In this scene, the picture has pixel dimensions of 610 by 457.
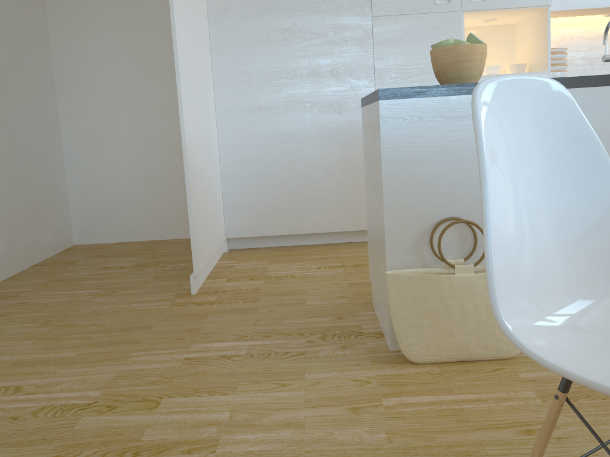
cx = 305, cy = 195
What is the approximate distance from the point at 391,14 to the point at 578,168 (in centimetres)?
278

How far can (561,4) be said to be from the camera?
3.71 meters

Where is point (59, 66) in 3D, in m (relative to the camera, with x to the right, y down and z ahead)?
(-1.94, -1.02, 4.17)

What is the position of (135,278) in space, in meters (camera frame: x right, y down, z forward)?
(-1.02, 0.50, 3.17)

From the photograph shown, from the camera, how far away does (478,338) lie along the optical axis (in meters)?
1.78

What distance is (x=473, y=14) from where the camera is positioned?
3.63 meters

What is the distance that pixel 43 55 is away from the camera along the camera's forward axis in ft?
13.2

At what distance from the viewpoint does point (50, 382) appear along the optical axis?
1849 millimetres

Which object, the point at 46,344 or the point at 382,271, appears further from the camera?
the point at 46,344

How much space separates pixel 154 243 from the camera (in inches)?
165

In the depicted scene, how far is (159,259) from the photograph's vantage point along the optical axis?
3.63 metres

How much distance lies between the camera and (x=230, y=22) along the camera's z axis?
3540mm

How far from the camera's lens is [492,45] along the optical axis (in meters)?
4.11

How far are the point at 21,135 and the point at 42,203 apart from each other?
53 cm

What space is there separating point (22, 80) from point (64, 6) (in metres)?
0.79

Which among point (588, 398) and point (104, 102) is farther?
point (104, 102)

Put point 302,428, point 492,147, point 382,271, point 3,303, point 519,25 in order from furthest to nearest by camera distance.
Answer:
point 519,25, point 3,303, point 382,271, point 302,428, point 492,147

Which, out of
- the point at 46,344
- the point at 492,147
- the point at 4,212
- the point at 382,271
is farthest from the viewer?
the point at 4,212

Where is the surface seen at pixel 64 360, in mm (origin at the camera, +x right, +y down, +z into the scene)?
(-931, 638, 2036)

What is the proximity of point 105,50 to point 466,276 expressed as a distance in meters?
3.50

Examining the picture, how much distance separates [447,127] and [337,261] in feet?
5.29

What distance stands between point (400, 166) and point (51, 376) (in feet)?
4.78

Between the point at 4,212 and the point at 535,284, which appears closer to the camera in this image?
the point at 535,284
